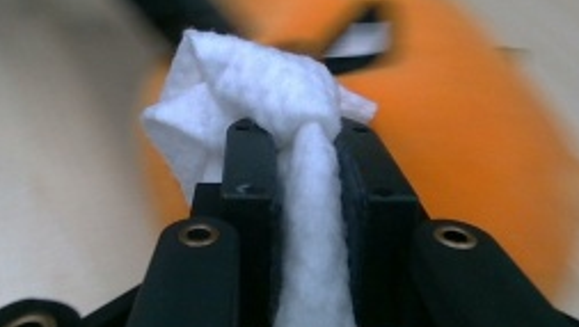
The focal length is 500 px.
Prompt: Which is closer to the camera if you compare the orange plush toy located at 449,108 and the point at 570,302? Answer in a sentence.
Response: That's the orange plush toy located at 449,108.

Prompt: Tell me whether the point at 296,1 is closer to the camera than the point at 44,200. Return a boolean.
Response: true

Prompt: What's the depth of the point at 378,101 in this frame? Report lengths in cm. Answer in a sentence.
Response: It's roughly 11.6 centimetres from the lens.

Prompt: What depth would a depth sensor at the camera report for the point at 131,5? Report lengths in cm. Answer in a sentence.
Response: It's about 12.5 centimetres away.

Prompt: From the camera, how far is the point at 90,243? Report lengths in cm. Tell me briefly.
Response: About 18.2 centimetres.

